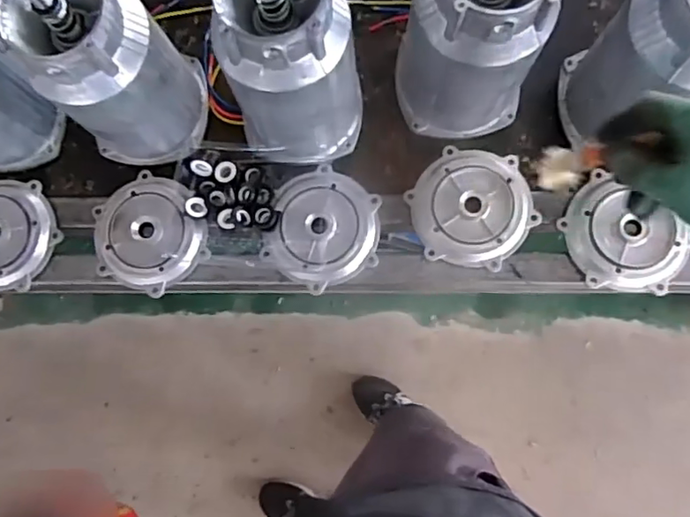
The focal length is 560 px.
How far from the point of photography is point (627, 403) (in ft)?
4.47

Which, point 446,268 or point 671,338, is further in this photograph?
point 671,338

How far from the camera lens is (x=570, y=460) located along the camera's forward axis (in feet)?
4.41

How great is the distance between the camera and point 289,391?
1.39 m

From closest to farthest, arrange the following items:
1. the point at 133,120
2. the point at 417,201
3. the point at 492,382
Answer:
the point at 133,120, the point at 417,201, the point at 492,382

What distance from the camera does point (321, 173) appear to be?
2.051 ft

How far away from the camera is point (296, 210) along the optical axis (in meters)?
0.61

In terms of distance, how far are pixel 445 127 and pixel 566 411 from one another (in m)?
1.01

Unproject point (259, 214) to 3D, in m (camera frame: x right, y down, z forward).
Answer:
(-0.093, -0.047, 0.611)

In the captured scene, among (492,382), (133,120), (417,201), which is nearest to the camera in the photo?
(133,120)

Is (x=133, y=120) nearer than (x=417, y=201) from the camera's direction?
Yes

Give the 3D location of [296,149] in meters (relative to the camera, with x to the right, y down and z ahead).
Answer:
(-0.052, -0.115, 0.600)

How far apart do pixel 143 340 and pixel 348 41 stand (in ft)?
3.61

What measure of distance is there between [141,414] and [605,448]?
1.13 meters

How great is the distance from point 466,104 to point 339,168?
5.94 inches

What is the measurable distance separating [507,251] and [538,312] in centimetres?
86.7

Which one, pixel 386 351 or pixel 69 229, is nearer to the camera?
pixel 69 229

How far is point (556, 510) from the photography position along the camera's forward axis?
1314 millimetres

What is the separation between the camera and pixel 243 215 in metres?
0.61

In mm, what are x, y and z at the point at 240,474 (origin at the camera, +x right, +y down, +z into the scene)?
(-263, 541, 1394)

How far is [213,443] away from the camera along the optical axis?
1383 millimetres

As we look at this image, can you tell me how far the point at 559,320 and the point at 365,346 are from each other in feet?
1.59

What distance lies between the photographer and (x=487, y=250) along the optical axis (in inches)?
23.56
